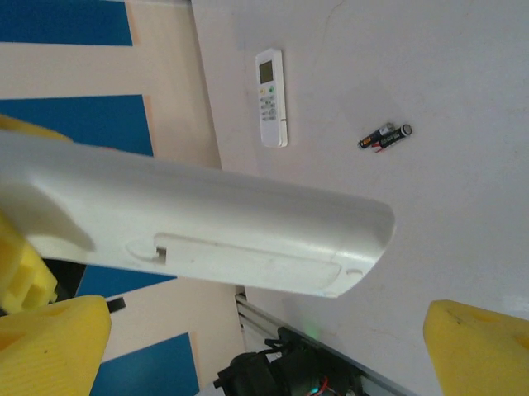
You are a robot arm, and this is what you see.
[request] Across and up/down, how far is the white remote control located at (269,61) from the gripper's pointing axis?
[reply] Right by 3 millimeters; up by 40 millimeters.
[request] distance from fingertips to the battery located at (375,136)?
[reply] About 258 millimeters.
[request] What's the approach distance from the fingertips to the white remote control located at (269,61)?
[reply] About 414 millimeters.
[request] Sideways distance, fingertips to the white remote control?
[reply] Right by 3 millimeters.
